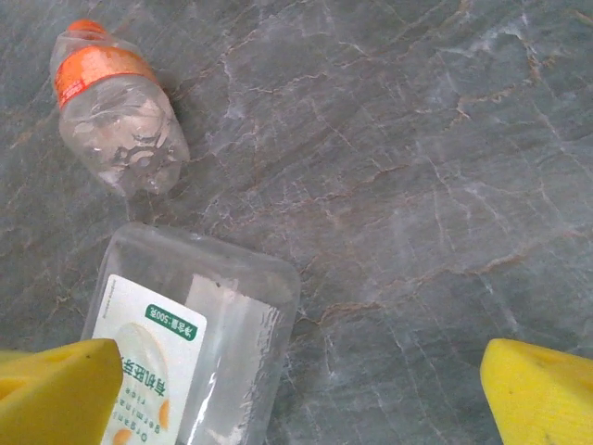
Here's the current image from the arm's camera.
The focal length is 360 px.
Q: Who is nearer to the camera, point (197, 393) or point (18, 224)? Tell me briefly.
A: The nearer to the camera, of point (197, 393) and point (18, 224), is point (197, 393).
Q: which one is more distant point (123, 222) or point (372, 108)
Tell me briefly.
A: Depth comparison of point (123, 222) and point (372, 108): the farther is point (123, 222).
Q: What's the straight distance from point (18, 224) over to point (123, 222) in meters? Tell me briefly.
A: Between point (18, 224) and point (123, 222), the distance is 0.130 m.
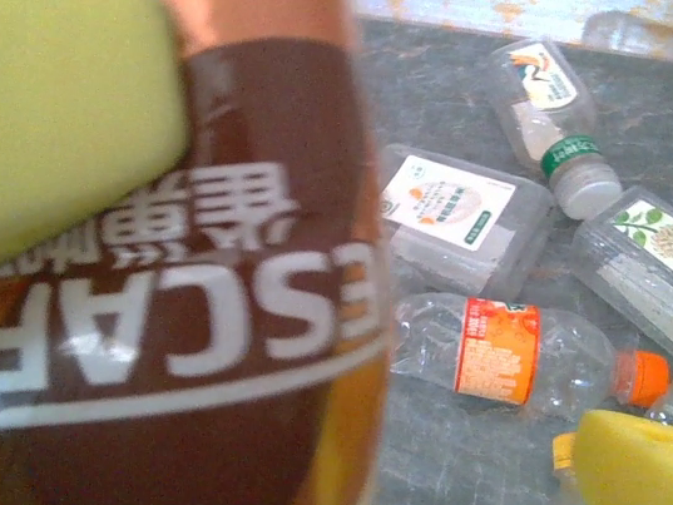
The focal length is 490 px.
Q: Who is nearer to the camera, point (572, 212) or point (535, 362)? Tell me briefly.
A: The nearer to the camera, of point (572, 212) and point (535, 362), is point (535, 362).
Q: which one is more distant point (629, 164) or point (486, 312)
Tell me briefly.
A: Depth comparison of point (629, 164) and point (486, 312): the farther is point (629, 164).
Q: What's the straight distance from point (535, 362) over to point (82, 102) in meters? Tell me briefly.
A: Between point (535, 362) and point (82, 102), the distance is 0.274 m.
